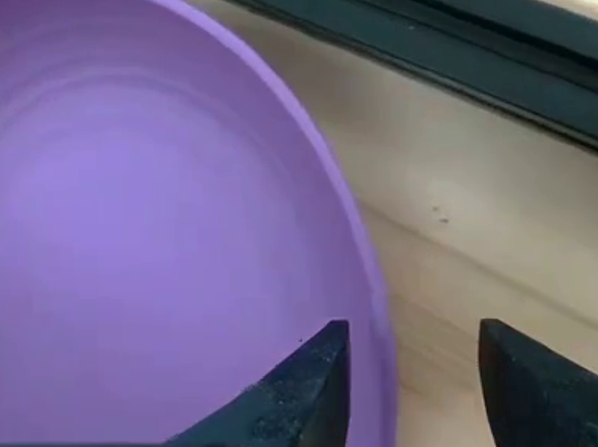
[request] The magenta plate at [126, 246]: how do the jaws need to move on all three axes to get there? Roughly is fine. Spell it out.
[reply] eight centimetres to the left / zero centimetres up / five centimetres forward
